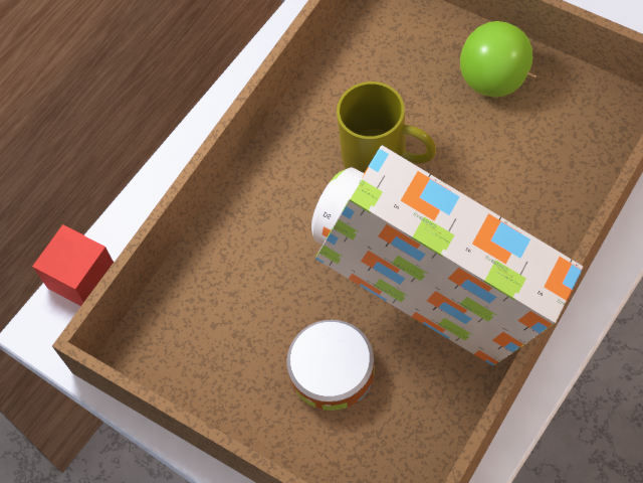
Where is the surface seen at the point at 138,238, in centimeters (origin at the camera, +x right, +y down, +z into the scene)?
(-18.3, -0.3, 118.7)

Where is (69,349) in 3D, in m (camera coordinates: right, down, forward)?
(-0.241, 0.103, 1.138)

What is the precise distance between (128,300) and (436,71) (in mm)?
429

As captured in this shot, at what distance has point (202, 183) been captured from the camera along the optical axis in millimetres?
1250

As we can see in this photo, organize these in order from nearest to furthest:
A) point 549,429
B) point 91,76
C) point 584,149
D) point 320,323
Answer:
1. point 320,323
2. point 584,149
3. point 91,76
4. point 549,429

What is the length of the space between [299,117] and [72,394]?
1.281 ft

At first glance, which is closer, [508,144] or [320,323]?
[320,323]

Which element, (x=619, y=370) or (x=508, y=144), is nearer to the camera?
(x=508, y=144)

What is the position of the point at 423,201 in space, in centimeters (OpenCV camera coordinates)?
(8.5, -3.3, 98.9)

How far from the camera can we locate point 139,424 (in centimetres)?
117.8

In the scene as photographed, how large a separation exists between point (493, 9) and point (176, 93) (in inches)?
23.64

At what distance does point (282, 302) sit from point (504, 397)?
26.3 centimetres

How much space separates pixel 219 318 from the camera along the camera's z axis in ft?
4.002

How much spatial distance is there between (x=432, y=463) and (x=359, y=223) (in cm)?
27.0

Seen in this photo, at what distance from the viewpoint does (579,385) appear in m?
2.122

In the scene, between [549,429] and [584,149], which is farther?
[549,429]

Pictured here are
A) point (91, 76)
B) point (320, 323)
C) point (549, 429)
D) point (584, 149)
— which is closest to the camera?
point (320, 323)

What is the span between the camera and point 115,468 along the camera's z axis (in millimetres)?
2119

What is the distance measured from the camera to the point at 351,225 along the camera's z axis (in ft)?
3.350

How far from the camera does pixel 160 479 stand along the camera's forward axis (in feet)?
6.903

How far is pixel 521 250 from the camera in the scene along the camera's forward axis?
991mm

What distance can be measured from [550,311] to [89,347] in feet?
1.554

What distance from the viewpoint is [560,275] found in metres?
0.990
